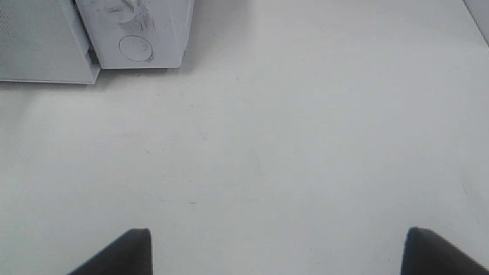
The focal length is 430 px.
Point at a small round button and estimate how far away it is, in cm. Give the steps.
Position in the image: (136, 48)
Edge pixels: (120, 48), (151, 48)
Apparent span = 151 - 120 = 31 px
Actual span ≈ 3.4 cm
Distance from the camera = focal length · actual span / apparent span = 430 · 3.4 / 31 = 47.2 cm
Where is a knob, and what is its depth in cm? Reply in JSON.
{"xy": [118, 0], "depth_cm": 42.4}
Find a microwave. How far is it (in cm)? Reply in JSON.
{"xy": [82, 15], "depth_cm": 45.4}
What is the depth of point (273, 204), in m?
0.411
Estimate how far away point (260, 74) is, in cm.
53.0
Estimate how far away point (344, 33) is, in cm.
58.6
